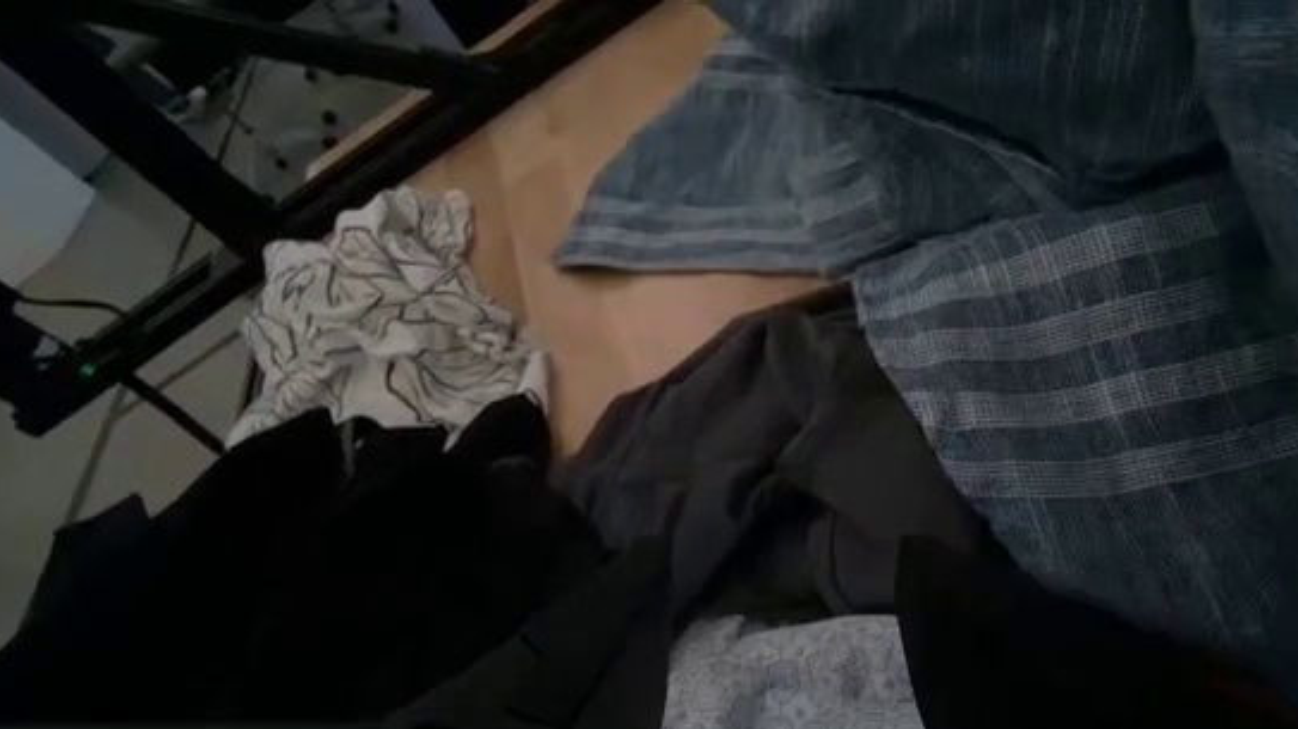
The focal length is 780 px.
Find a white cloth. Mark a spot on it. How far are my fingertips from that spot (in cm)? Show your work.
Where the fingertips would meet: at (783, 565), depth ≈ 10.9 cm
White cloth: at (381, 338), depth ≈ 36.3 cm
Ahead = object depth − fingertip depth = 36.3 − 10.9 = 25.4 cm
Right of the fingertips ≈ -16.4 cm
Down from the fingertips ≈ -6.3 cm
Straight-line distance = √(ahead² + right² + down²) = √(25.4² + (-16.4)² + (-6.3)²) = 30.9 cm
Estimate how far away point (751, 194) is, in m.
0.373
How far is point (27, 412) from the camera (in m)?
0.651
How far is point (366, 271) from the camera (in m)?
0.377
